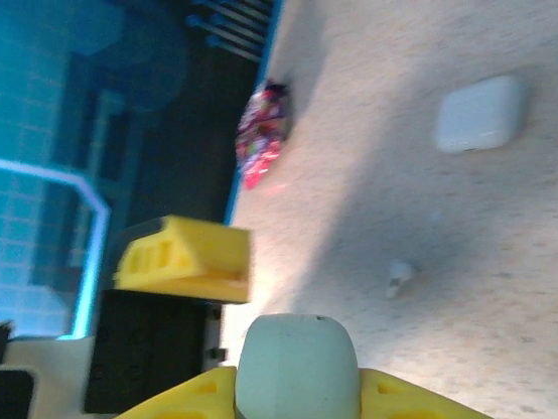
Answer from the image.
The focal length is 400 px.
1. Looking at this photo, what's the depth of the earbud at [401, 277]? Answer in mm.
296
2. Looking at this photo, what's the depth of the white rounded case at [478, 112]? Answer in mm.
249
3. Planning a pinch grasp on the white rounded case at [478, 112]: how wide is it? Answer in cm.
6
